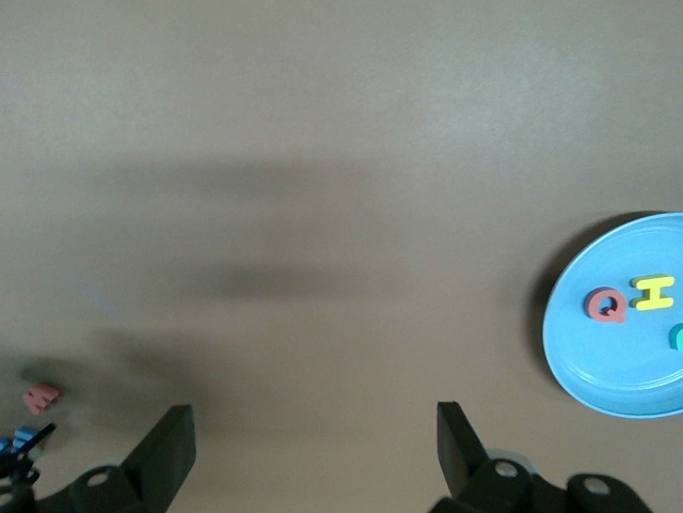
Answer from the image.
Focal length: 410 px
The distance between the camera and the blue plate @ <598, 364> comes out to 39.6 cm.
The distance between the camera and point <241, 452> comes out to 45.2 cm.
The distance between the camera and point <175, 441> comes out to 13.2 cm.
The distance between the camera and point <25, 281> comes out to 40.8 cm.
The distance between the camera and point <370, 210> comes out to 37.1 cm.
